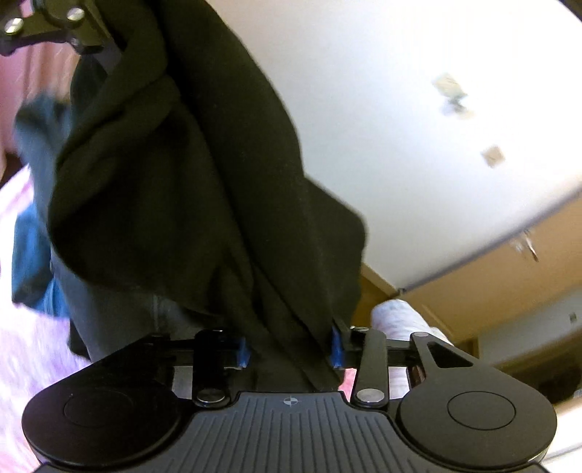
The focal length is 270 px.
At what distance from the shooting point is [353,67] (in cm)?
87.2

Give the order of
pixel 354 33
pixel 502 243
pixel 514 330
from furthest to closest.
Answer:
pixel 514 330
pixel 502 243
pixel 354 33

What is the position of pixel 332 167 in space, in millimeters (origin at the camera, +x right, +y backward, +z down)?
(182, -1217, -405)

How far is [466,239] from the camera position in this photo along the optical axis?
128.4 cm

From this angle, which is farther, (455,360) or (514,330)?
(514,330)

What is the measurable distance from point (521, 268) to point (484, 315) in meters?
0.473

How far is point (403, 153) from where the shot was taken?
42.39 inches

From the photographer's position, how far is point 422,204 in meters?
1.224

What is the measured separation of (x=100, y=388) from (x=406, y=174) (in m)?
1.293

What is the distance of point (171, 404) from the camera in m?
0.051

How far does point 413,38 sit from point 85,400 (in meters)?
1.200

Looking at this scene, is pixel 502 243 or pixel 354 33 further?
pixel 502 243

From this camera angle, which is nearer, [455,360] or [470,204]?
[455,360]

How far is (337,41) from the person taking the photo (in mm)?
808

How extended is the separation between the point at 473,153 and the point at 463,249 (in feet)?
1.892

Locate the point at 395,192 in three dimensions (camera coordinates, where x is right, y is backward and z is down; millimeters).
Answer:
(487, -1222, -297)

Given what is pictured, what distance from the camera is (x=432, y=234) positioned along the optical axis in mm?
1329

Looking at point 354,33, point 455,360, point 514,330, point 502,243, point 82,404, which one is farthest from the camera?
point 514,330

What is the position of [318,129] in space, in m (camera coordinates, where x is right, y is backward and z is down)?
(0.110, -1.102, -0.547)

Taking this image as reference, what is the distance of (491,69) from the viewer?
67.9 cm

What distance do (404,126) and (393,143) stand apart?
98 millimetres

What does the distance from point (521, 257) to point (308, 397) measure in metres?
1.655

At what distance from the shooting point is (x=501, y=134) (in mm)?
854
